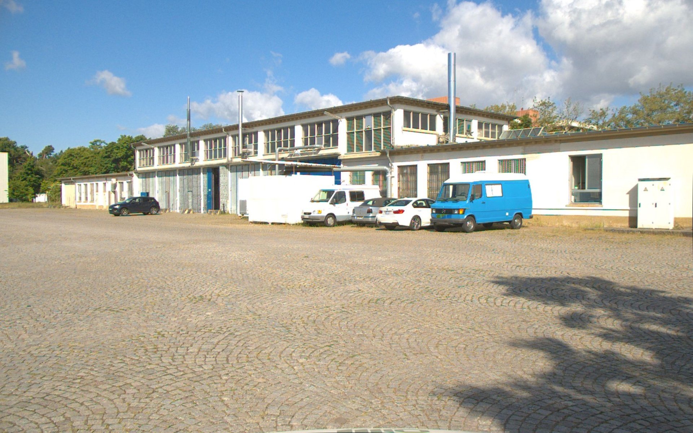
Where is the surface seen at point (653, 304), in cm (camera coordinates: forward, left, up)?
(910, -470, -136)

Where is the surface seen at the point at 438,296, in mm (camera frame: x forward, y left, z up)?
(9520, -1416, -1298)

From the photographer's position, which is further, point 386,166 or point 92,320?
point 386,166

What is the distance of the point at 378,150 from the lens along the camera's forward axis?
1426 inches

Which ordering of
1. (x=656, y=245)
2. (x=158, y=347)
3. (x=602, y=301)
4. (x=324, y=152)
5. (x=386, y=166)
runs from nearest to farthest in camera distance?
(x=158, y=347) < (x=602, y=301) < (x=656, y=245) < (x=386, y=166) < (x=324, y=152)

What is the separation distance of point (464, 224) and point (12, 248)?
1639 centimetres

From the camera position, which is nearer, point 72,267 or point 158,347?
point 158,347

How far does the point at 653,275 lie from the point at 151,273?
10252 mm

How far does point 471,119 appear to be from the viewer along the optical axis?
41498mm

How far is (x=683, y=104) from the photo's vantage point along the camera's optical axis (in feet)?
230

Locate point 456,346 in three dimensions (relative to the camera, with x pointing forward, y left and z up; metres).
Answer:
(6.37, -1.14, -1.39)

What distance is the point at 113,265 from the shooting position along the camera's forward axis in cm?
1295

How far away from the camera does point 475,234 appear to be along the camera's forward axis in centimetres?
2256

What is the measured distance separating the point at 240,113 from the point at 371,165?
15.2m

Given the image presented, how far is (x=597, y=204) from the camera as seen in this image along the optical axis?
26.7 m

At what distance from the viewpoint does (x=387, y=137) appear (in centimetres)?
3729

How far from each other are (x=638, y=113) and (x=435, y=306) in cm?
7040

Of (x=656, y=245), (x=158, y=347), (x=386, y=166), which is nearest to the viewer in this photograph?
(x=158, y=347)

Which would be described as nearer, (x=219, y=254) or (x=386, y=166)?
(x=219, y=254)

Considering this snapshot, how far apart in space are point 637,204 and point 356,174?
18.8m

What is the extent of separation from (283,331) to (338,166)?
27290 millimetres

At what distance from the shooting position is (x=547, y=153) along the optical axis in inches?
1123

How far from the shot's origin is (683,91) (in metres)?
75.1
